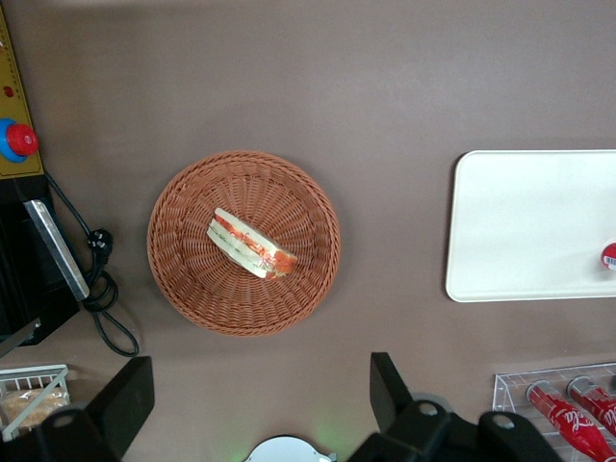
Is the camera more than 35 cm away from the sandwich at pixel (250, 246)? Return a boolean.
true

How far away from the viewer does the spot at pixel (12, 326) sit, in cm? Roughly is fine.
Looking through the camera, the spot at pixel (12, 326) is about 48 cm away.

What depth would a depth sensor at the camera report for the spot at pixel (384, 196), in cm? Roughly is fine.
The z-distance from the camera to the spot at pixel (384, 196) is 62 cm.

